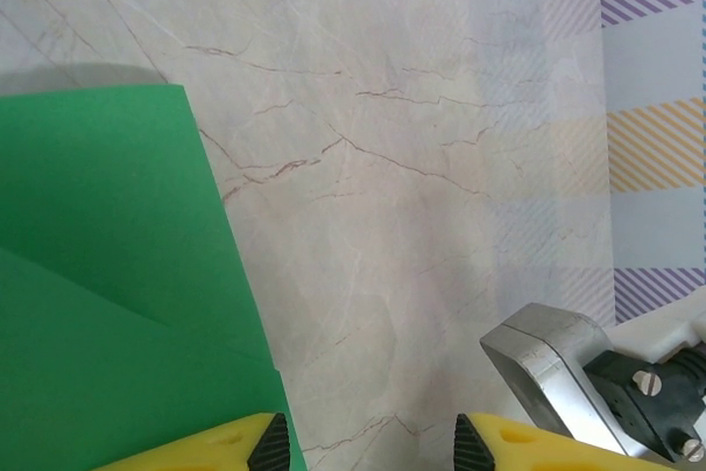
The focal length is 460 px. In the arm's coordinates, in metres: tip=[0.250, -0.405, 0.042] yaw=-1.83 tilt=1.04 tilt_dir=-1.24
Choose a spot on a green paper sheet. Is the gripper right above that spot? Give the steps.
Green paper sheet: pixel (128, 309)
Spot straight below the gripper: (282, 416)
Error right in the image ≈ -0.038 m
Error up in the image ≈ 0.027 m
Image right, in the arm's axes = (cos(yaw), sin(yaw)) = (cos(-1.83), sin(-1.83)) = (-0.256, -0.967)
Image up, in the arm's axes = (-sin(yaw), cos(yaw)) = (0.967, -0.256)
Move = error right × image right + error up × image up = -0.038 × (-0.256, -0.967) + 0.027 × (0.967, -0.256) = (0.036, 0.030) m
New position = tip + move = (0.250, -0.405) + (0.036, 0.030) = (0.286, -0.375) m
Length of the move = √(0.036² + 0.030²) = 0.047 m
Lined up (within 0.02 m)? 0.047 ≥ 0.02, so no
